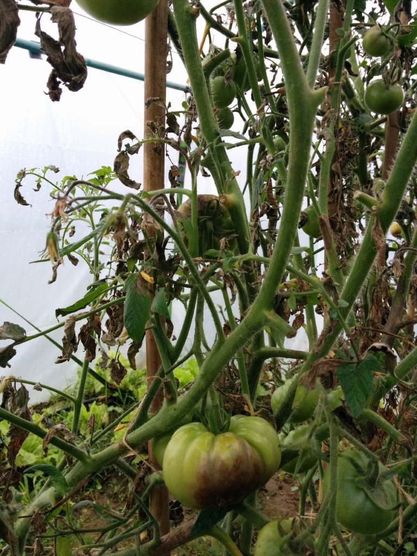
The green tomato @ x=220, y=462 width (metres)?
0.098 m
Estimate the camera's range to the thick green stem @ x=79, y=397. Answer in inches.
29.5 in
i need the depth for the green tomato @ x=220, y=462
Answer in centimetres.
59.0 cm
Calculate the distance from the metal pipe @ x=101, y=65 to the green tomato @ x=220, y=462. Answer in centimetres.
140.8 cm
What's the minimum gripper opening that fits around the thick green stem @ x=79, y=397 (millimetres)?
7 mm
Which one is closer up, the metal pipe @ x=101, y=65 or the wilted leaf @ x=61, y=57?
the wilted leaf
